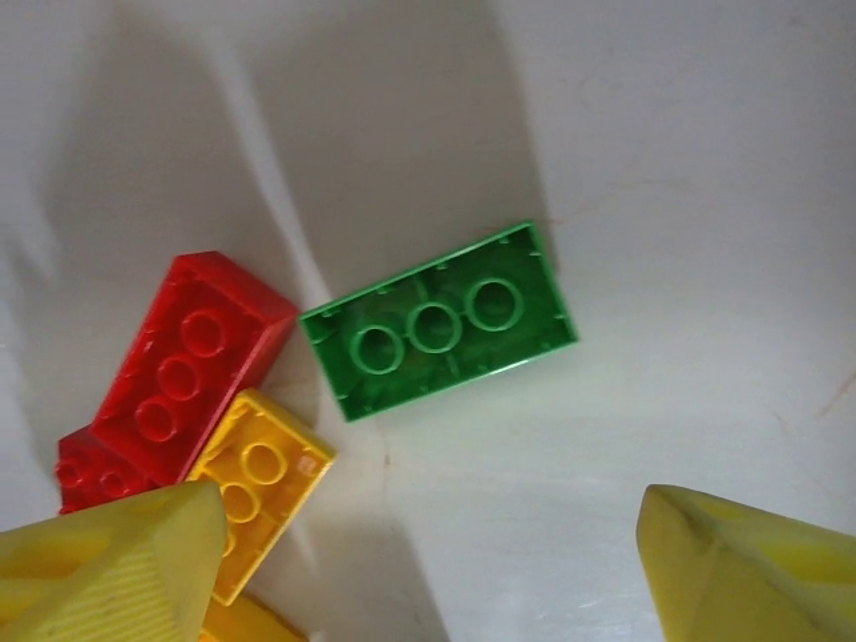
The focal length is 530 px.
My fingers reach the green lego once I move 11 mm right, 16 mm up and 49 mm forward.
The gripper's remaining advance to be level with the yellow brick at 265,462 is 46 mm.
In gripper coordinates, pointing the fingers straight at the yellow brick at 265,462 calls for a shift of 47 mm left and 31 mm down.
